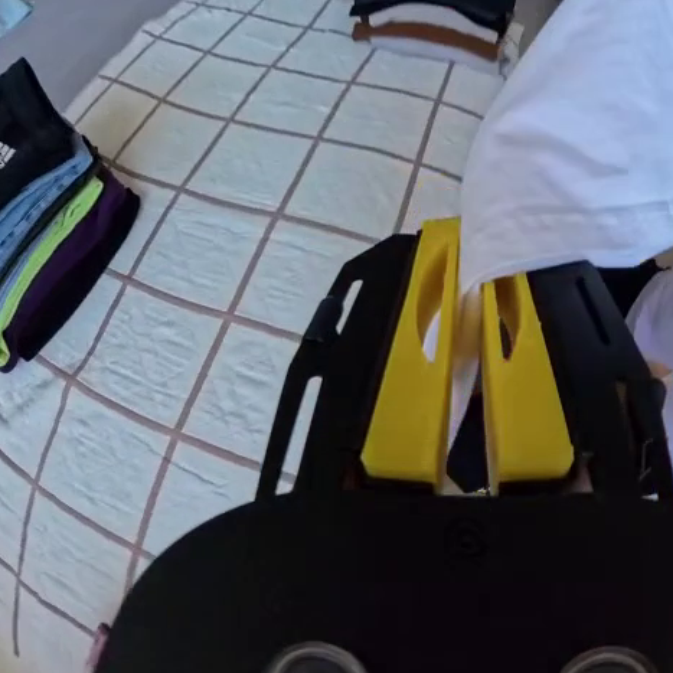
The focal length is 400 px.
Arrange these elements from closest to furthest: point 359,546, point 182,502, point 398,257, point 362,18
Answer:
point 359,546 < point 398,257 < point 182,502 < point 362,18

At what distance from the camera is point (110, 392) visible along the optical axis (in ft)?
1.72

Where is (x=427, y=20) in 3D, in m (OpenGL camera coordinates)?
(0.146, 0.601, -0.602)

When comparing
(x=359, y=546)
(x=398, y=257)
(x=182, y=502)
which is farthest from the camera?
(x=182, y=502)

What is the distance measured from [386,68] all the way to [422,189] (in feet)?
1.04

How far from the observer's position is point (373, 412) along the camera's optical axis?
77 mm

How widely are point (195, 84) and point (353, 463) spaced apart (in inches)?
33.76

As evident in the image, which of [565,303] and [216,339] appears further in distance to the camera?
[216,339]

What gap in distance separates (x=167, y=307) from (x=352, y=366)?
1.738ft

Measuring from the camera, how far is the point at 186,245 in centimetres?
58.2

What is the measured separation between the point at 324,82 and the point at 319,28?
21.1 cm

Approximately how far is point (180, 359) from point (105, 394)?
122mm

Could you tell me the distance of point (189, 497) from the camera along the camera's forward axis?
48.1 cm

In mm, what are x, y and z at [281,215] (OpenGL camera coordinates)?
(-85, 174, -585)

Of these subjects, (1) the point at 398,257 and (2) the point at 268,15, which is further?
(2) the point at 268,15

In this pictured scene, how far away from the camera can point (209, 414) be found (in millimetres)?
507

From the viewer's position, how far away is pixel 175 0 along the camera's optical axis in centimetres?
82.3

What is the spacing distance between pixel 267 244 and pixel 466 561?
55.8 centimetres

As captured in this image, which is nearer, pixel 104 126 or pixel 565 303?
pixel 565 303

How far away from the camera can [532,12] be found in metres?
1.56

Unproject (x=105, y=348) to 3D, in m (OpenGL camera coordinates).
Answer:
(-0.325, -0.032, -0.543)

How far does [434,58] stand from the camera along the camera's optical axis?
2.223 feet

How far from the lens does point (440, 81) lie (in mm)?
658
